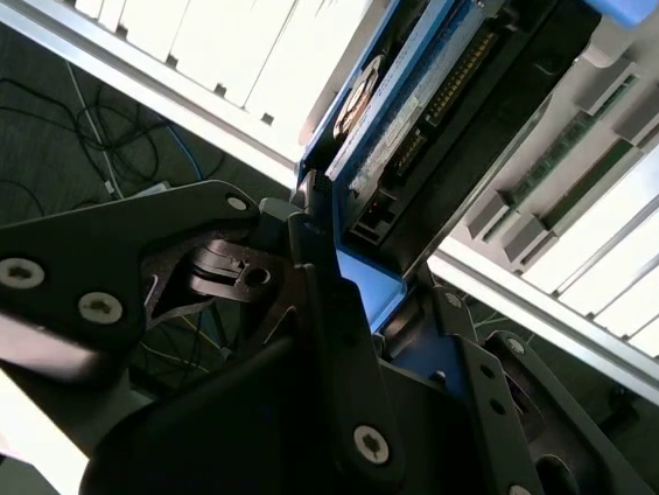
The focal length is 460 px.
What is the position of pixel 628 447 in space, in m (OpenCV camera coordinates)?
(1.023, 0.687, 1.595)

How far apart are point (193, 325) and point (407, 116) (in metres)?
1.555

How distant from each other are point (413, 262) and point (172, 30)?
0.904 ft

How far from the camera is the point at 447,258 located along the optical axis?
1.296 feet

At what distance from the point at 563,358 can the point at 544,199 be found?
1.329 m

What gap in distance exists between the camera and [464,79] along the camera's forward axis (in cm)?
12.0

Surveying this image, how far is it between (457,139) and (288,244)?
0.180ft

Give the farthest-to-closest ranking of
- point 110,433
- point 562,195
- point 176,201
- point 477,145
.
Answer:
1. point 562,195
2. point 477,145
3. point 176,201
4. point 110,433

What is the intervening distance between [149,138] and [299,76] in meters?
1.045

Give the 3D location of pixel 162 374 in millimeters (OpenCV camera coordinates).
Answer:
(-624, 473, 1693)

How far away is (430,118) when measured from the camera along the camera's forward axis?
12.5 centimetres

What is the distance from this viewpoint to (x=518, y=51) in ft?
0.376

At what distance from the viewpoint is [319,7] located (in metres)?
0.305

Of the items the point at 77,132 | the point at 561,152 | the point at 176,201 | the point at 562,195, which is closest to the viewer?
the point at 176,201

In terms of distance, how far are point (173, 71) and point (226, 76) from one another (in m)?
0.040

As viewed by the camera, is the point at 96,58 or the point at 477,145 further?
the point at 96,58

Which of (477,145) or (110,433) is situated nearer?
(110,433)

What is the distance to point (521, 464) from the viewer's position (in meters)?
0.078

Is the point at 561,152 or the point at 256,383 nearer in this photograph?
the point at 256,383

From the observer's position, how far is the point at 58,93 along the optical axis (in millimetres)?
1202

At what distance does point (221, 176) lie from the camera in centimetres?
128.6

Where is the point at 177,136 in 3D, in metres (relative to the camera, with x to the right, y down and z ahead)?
(-0.411, -0.302, 1.237)

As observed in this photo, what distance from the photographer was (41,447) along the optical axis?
2.52 inches
